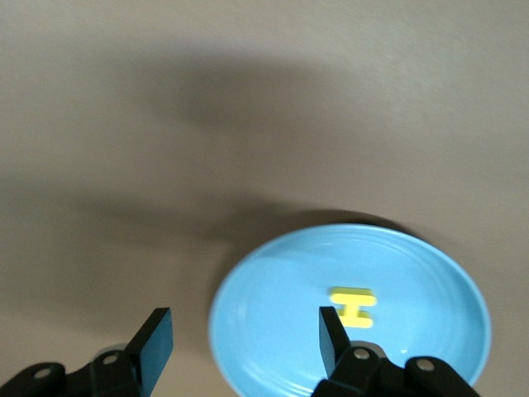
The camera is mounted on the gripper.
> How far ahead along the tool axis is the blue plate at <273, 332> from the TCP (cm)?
8.9 centimeters
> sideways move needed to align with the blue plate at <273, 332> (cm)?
1.7 centimeters to the right
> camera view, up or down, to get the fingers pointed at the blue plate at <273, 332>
Down
